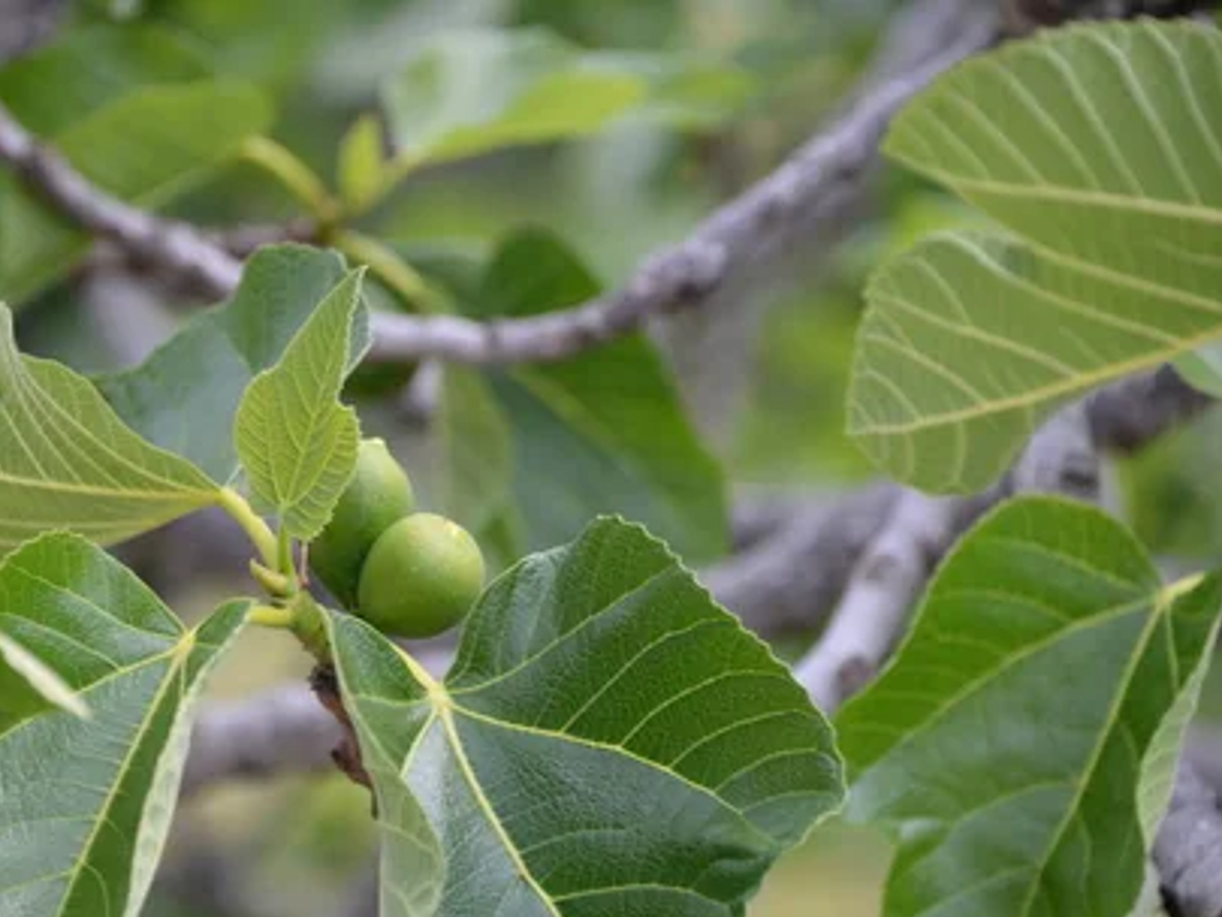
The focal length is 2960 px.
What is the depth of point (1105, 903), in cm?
55.6
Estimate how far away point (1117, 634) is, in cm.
57.0
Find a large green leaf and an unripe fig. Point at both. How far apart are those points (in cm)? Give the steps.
Large green leaf: at (1021, 788), depth ≈ 57.0 cm
Unripe fig: at (360, 520), depth ≈ 52.4 cm
Difference across the image ≈ 13.6 cm
Depth difference = 57.0 - 52.4 = 4.6 cm
Distance = √(difference across the image² + depth difference²) = √(13.6² + 4.6²) = 14.4 cm
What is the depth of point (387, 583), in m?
0.51
